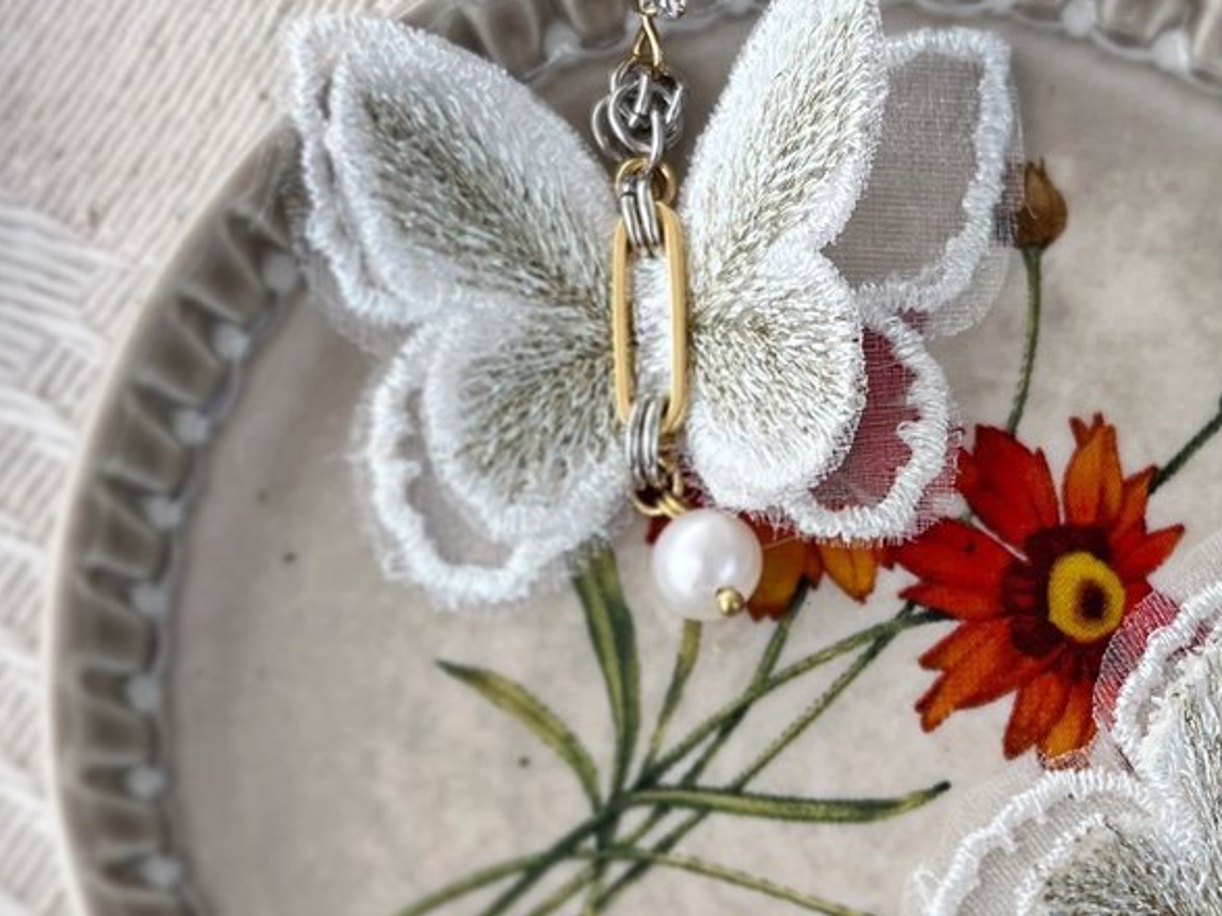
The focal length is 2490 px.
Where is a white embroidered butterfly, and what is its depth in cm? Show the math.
Location: (767, 250)
Opposite edges: (361, 319), (998, 200)
Span in pixels = √((998 - 361)² + (319 - 200)²) = 648 px
Actual span ≈ 4.2 cm
Distance from the camera = focal length · actual span / span in pixels = 2490 · 4.2 / 648 = 16.1 cm
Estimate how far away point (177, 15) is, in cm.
18.1
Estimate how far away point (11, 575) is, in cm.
18.0
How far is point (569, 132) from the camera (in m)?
0.164
